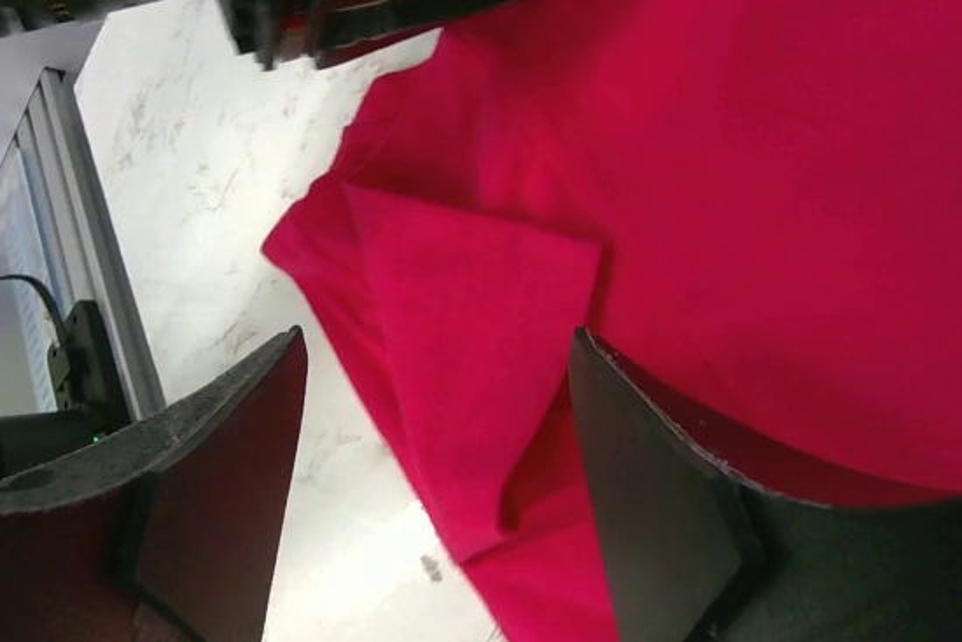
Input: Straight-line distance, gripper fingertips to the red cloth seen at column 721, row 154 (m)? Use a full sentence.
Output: The separation between the fingertips and the red cloth measures 0.093 m.
